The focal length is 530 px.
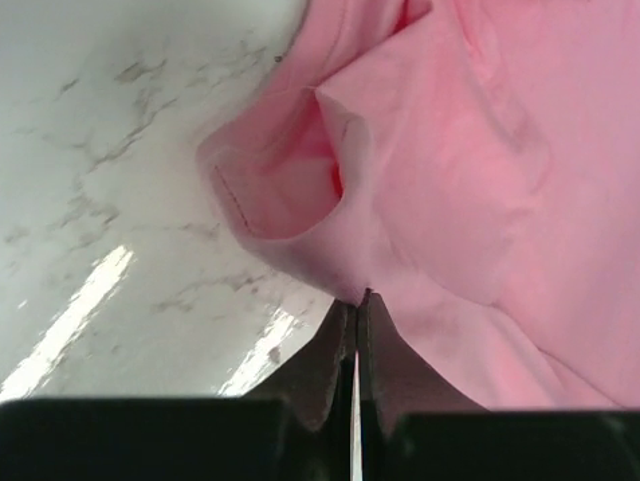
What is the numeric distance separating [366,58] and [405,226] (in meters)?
0.089

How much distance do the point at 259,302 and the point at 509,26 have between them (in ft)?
0.682

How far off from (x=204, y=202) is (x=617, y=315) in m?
0.412

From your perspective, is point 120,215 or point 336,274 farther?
point 120,215

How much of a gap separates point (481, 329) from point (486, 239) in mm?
60

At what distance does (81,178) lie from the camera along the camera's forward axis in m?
0.194

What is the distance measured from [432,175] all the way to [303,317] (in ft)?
0.334

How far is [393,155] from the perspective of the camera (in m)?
0.259

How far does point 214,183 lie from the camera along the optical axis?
0.718ft

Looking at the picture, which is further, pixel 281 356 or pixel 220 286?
pixel 281 356

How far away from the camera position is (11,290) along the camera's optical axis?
0.627 ft

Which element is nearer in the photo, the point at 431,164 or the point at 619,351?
the point at 431,164

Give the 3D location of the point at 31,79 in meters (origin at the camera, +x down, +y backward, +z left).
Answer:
(-0.052, -0.178, 0.094)

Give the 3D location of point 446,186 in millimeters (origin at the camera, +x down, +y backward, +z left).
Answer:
(-30, -288, -70)

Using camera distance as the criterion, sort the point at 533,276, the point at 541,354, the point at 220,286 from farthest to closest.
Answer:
the point at 541,354, the point at 533,276, the point at 220,286

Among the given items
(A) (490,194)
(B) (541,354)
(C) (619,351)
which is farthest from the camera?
(C) (619,351)

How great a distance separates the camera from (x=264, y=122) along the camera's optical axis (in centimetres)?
22.3

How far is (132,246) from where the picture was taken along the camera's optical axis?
0.688 ft

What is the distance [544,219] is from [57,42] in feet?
1.006

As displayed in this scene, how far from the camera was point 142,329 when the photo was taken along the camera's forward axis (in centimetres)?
22.1

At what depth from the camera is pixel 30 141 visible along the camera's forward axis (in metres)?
0.183

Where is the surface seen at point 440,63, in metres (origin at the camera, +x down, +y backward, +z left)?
(-0.089, -0.262, -0.061)

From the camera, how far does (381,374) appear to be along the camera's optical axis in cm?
8.8
